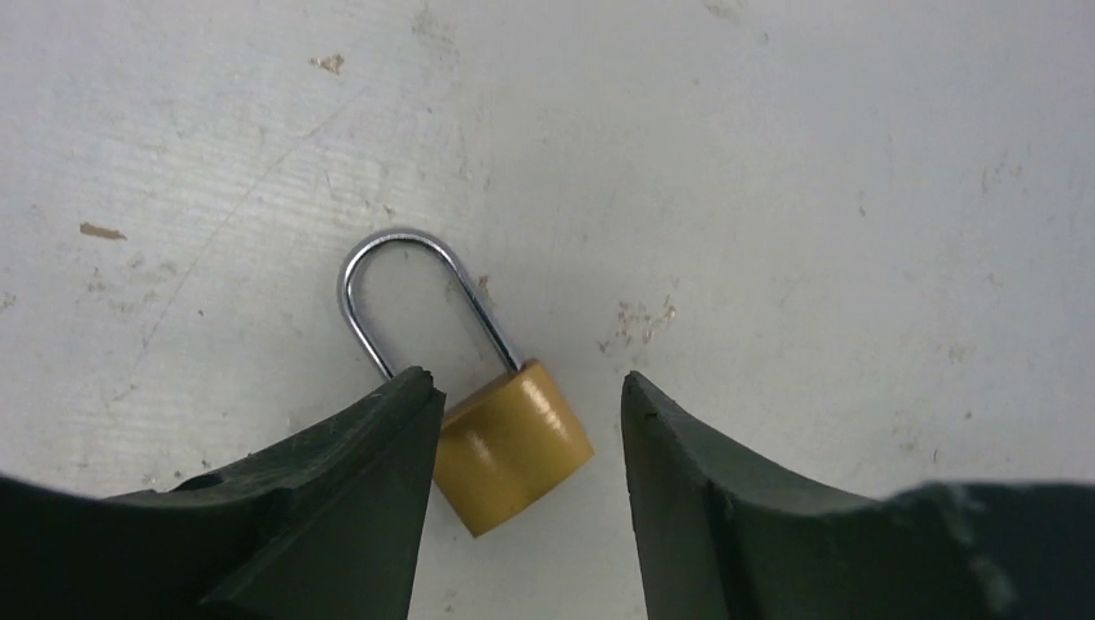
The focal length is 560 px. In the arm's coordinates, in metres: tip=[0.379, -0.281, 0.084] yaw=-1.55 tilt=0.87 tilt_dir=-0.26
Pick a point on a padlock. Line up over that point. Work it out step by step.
Padlock: pixel (510, 446)
Where the gripper would land: (476, 348)
Gap right in the picture ≈ 0.009 m
Gap up in the picture ≈ -0.035 m
Picture right, in the arm's axes = (cos(yaw), sin(yaw)) = (cos(-1.55), sin(-1.55)) = (0.021, -1.000)
Picture up, in the arm's axes = (-sin(yaw), cos(yaw)) = (1.000, 0.021)
Move = gap right × picture right + gap up × picture up = 0.009 × (0.021, -1.000) + (-0.035) × (1.000, 0.021) = (-0.035, -0.010) m
New position = tip + move = (0.379, -0.281) + (-0.035, -0.010) = (0.344, -0.291) m
Length of the move = √((-0.035)² + (-0.010)²) = 0.036 m
Lined up before the move (within 0.02 m)? 0.036 ≥ 0.02, so no
